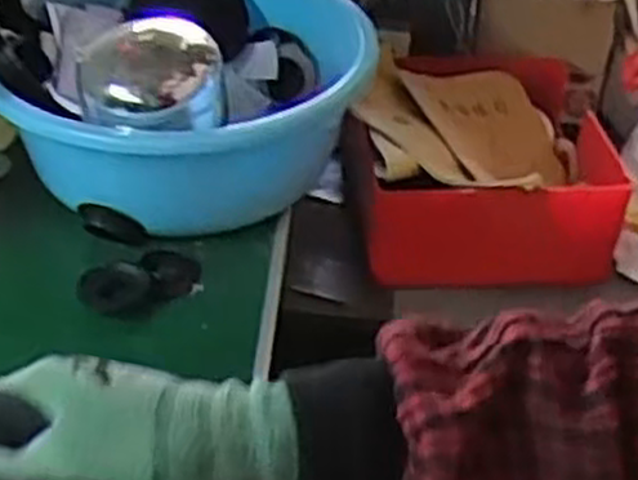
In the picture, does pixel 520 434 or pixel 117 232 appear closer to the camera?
pixel 520 434

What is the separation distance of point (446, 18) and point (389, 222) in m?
0.383

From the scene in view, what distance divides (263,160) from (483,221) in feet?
1.274

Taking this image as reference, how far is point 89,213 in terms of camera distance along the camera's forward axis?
0.847m

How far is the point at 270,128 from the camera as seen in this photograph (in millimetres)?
843

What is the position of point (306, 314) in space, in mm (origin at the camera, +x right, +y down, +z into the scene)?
(-14, 78, 1067)

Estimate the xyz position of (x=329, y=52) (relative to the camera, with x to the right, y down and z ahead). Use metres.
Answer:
(0.010, -0.191, 1.042)

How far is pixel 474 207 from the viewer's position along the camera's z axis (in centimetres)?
114.5

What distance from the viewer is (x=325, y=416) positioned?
1112 millimetres

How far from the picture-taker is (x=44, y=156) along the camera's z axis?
80.5cm

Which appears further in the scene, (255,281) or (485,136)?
(485,136)

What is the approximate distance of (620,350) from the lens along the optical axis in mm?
365

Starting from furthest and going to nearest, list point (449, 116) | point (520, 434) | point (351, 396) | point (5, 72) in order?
point (449, 116), point (351, 396), point (5, 72), point (520, 434)

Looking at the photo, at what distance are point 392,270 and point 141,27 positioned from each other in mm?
534

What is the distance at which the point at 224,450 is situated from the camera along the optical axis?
1.145 ft

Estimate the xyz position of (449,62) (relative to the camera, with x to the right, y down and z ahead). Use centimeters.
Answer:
(18.7, -25.6, 148.9)

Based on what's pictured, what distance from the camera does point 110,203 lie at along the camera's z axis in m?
0.839

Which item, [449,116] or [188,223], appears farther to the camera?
[449,116]

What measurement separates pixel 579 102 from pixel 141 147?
49.16 inches

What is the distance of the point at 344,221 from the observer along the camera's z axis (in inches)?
48.11

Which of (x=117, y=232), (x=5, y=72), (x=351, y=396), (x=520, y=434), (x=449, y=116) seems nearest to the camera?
(x=520, y=434)

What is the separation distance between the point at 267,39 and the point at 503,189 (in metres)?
0.305

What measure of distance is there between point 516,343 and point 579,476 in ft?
0.163
